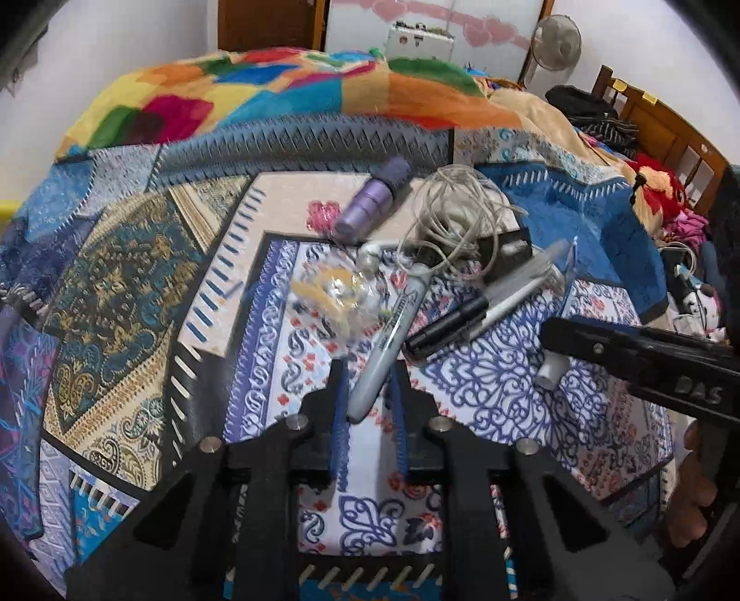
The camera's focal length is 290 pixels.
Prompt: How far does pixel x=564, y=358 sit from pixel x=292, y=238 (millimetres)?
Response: ~172 millimetres.

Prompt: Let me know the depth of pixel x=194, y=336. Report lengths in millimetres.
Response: ~122 millimetres.

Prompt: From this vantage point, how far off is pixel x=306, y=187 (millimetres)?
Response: ~197 millimetres.

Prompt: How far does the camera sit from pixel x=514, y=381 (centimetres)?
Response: ~13 centimetres.

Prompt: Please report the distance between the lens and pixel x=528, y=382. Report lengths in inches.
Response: ~5 inches.

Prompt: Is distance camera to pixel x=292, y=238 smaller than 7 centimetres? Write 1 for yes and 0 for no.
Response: 0

